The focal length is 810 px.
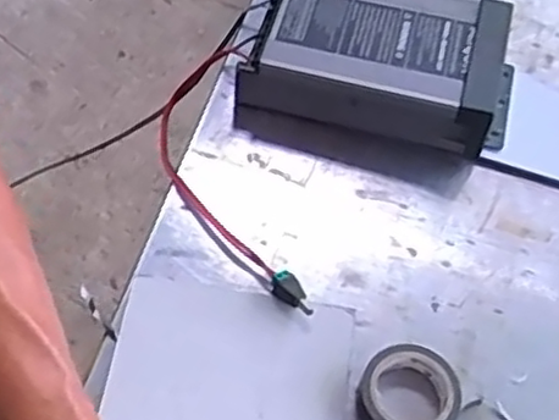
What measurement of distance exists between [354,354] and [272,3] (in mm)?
276

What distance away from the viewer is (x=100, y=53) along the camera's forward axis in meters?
1.615

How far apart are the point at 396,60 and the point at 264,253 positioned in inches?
6.31

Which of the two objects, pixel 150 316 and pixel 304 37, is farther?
pixel 304 37

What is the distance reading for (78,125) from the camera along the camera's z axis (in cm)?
152.4

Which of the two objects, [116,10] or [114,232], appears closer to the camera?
[114,232]

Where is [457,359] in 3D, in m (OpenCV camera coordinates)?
(0.109, 0.092, 0.495)

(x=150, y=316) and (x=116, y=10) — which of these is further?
(x=116, y=10)

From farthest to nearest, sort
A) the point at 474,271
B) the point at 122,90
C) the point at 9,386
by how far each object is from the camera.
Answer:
1. the point at 122,90
2. the point at 474,271
3. the point at 9,386

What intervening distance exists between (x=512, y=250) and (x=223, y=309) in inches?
7.75

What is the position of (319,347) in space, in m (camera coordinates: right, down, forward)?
(0.024, 0.083, 0.488)

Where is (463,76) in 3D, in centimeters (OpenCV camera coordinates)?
(12.5, -9.1, 55.5)

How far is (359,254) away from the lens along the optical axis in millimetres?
524

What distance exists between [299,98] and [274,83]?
0.020 meters

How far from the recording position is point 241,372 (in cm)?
47.6

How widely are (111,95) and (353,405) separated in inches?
46.97

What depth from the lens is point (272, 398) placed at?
1.536 feet

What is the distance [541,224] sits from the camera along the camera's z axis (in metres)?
0.551

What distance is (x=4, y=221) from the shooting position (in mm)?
329

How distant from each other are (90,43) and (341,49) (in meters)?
1.186

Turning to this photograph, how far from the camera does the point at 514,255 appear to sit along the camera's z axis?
539 millimetres

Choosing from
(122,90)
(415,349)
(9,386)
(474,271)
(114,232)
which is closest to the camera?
(9,386)

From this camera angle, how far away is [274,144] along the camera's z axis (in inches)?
22.42
